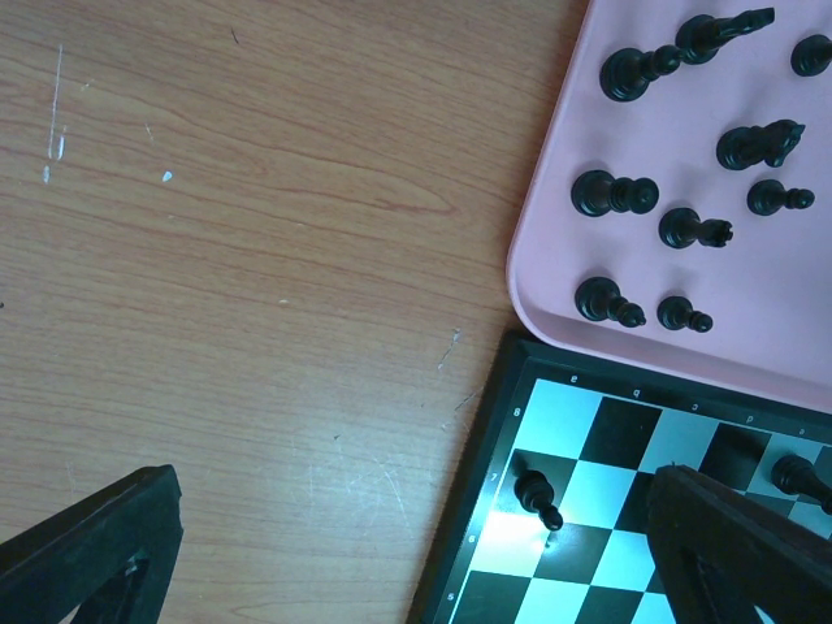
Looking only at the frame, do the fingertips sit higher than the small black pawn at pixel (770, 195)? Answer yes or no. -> no
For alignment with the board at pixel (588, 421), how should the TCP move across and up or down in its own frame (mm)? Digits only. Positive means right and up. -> [76, -65]
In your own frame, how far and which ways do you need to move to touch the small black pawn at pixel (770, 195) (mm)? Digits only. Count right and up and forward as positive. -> [154, 27, 148]
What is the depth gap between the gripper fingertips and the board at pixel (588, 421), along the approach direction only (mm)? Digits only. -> 111
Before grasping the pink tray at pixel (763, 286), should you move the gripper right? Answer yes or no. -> yes
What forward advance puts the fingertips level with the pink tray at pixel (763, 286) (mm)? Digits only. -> 149
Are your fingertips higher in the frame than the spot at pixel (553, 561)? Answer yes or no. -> yes
